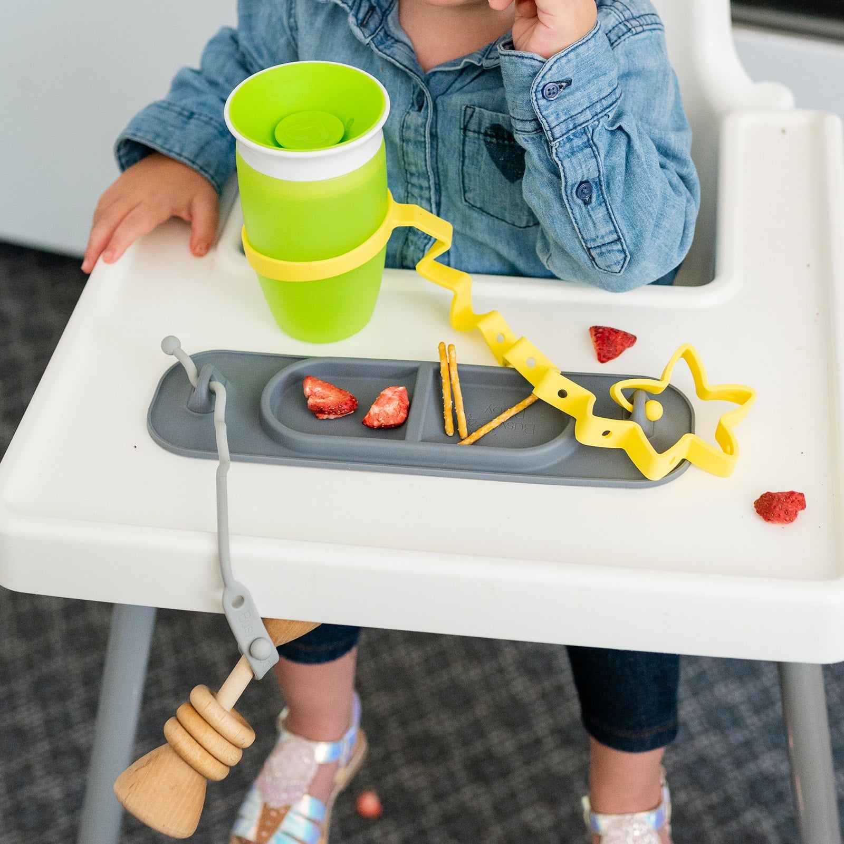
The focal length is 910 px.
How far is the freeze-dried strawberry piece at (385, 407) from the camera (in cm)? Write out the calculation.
Edges: (364, 417), (407, 416)
Physical size ≈ 2.7 cm
Size in pixels = √((407 − 364)² + (417 − 416)²) = 43 px
Distance = focal length × physical size ÷ size in pixels = 910 × 2.7 ÷ 43 = 57.1 cm
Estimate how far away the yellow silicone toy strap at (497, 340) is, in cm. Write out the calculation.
Edges: (242, 230), (717, 475)
Physical size ≈ 33.3 cm
Size in pixels = √((717 − 242)² + (475 − 230)²) = 534 px
Distance = focal length × physical size ÷ size in pixels = 910 × 33.3 ÷ 534 = 56.7 cm
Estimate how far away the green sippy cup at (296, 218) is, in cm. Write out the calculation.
Edges: (310, 61), (310, 342)
Physical size ≈ 17.5 cm
Size in pixels = 342 − 61 = 281 px
Distance = focal length × physical size ÷ size in pixels = 910 × 17.5 ÷ 281 = 56.7 cm
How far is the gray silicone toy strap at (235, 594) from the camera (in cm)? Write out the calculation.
Edges: (178, 339), (258, 678)
Physical size ≈ 19.7 cm
Size in pixels = √((258 − 178)² + (678 − 339)²) = 348 px
Distance = focal length × physical size ÷ size in pixels = 910 × 19.7 ÷ 348 = 51.5 cm
